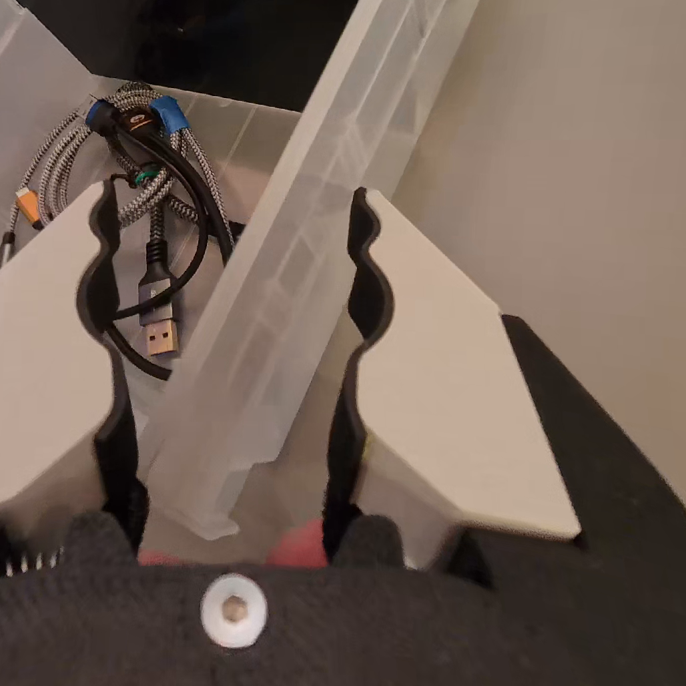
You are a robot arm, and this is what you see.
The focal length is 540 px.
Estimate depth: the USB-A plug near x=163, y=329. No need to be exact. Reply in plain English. The camera sees the USB-A plug near x=163, y=329 at a depth of 20 centimeters.
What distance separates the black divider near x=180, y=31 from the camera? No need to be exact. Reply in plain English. The z-distance from the camera to the black divider near x=180, y=31 is 18 centimeters.
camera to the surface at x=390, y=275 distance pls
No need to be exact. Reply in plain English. The range from the camera to the surface at x=390, y=275 is 10 centimeters.
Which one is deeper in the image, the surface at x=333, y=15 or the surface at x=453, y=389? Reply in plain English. For the surface at x=453, y=389 versus the surface at x=333, y=15, the deeper object is the surface at x=333, y=15.
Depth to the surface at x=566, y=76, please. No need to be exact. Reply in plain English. From the viewpoint of this photo, the surface at x=566, y=76 is 20 centimeters away.
